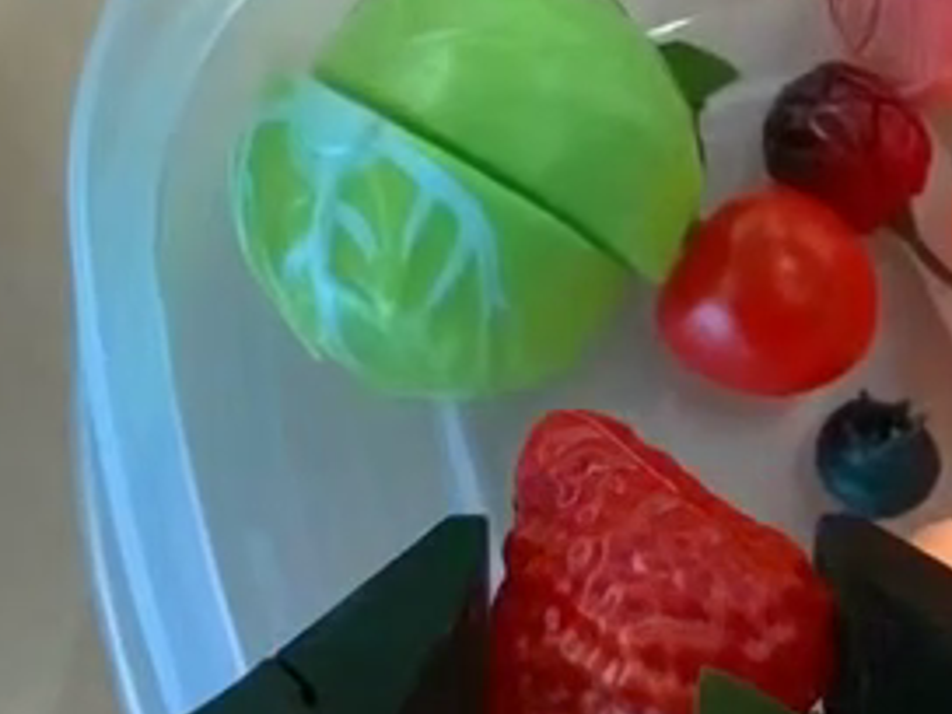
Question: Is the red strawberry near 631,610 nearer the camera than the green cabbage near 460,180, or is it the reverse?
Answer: The red strawberry.

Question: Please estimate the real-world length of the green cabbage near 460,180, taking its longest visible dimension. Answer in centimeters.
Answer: About 4.4 cm.

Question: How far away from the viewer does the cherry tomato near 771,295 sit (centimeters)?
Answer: About 13.4 cm.

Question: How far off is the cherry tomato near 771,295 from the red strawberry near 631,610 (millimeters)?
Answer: About 53 mm.

